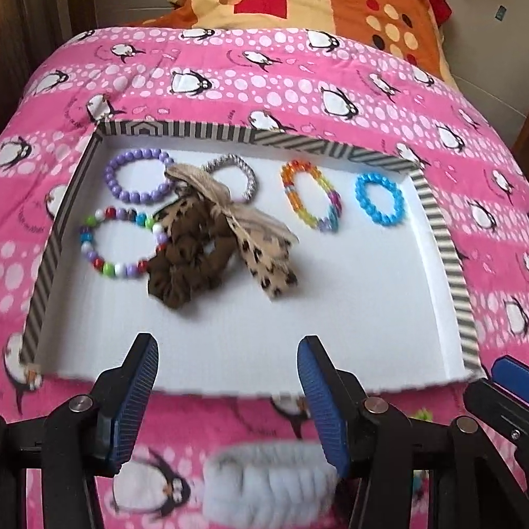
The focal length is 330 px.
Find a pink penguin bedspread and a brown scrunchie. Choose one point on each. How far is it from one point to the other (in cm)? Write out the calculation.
Pink penguin bedspread: at (316, 84), depth ≈ 36.9 cm
Brown scrunchie: at (182, 270), depth ≈ 21.4 cm
Offset across the image ≈ 28.4 cm
Depth offset = 36.9 - 21.4 = 15.5 cm
Total distance = √(offset across the image² + depth offset²) = √(28.4² + 15.5²) = 32.4 cm
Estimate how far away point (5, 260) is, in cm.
22.4
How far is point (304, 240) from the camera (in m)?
0.27
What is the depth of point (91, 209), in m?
0.25
